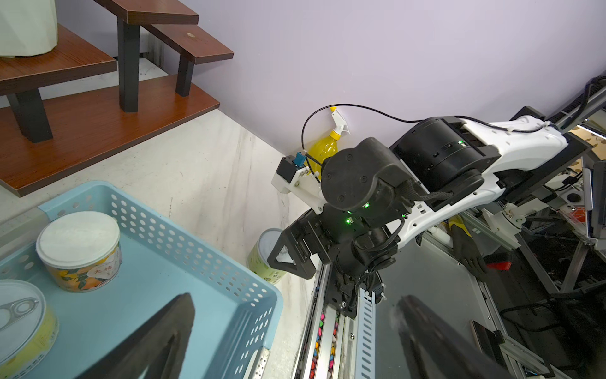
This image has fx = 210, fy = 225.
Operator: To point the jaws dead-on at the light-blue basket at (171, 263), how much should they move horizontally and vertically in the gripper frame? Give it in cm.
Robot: Left: 19.7 centimetres and down: 16.2 centimetres
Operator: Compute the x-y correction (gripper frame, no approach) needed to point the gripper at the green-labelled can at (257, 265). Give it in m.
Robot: Left: 0.068 metres and down: 0.184 metres
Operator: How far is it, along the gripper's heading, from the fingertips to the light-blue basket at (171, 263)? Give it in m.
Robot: About 0.183 metres
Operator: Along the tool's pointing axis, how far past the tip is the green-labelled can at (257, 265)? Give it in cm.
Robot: About 20.3 centimetres
